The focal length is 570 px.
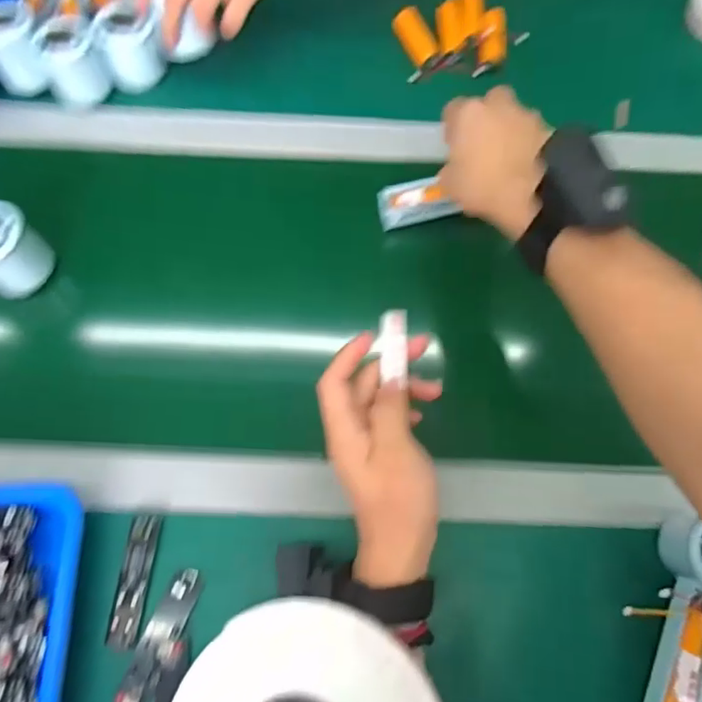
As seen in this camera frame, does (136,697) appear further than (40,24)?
No

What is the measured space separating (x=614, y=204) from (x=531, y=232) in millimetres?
62

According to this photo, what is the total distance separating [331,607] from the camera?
0.333m

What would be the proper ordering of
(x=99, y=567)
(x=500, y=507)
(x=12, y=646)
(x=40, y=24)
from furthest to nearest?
(x=40, y=24), (x=500, y=507), (x=99, y=567), (x=12, y=646)

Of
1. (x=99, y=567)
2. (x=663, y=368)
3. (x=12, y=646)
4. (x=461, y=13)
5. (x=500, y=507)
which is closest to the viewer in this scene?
(x=663, y=368)

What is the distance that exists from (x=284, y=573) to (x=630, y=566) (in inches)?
10.95

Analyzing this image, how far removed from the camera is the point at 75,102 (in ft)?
1.948

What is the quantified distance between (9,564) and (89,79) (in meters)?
0.459

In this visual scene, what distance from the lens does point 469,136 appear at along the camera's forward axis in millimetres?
438

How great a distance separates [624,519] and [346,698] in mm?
270

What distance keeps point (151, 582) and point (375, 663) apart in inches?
7.79

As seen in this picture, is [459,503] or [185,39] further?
[185,39]

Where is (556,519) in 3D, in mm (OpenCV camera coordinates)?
(177, 144, 485)

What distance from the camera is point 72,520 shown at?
42.1cm

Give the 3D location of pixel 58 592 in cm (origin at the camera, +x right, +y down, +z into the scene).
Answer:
(-20.0, 16.6, 39.8)

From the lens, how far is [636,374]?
324 mm

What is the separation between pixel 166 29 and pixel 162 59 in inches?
1.74

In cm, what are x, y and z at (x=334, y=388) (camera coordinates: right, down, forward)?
(-1.0, 2.4, 37.0)

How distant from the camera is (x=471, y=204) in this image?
0.427m

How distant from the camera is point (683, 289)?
30.5 centimetres

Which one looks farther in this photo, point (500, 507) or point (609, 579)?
point (500, 507)

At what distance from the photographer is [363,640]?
0.321m

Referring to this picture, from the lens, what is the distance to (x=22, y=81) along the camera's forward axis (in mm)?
574
